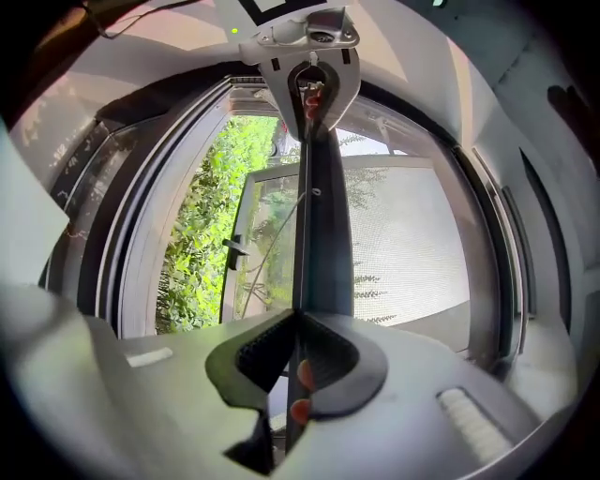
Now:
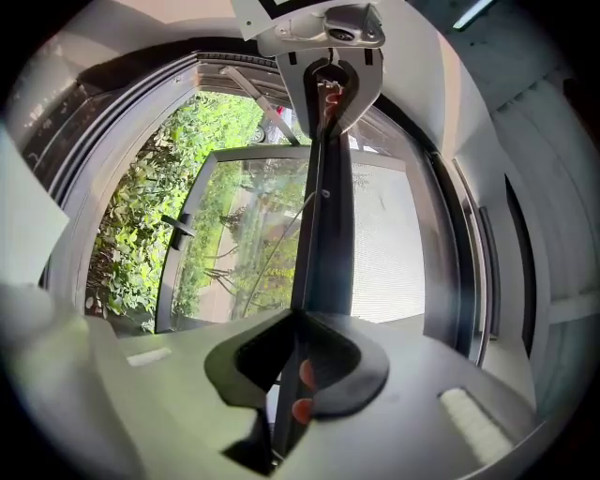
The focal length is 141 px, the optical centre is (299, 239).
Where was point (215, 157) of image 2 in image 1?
[252, 178]
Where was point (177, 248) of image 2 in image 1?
[234, 268]
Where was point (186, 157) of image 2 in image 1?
[221, 180]
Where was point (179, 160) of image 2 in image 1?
[215, 184]
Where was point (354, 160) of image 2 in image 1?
[382, 164]
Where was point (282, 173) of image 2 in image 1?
hidden
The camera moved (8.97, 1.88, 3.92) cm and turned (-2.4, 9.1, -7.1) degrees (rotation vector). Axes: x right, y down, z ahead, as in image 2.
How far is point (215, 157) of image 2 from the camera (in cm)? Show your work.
Match in image 1: (252, 178)
Lens distortion: too large to triangulate
Estimated depth ~ 48.4 cm
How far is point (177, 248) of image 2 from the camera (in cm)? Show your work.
Match in image 1: (234, 268)
Lens distortion: too large to triangulate
Estimated depth ~ 36.7 cm
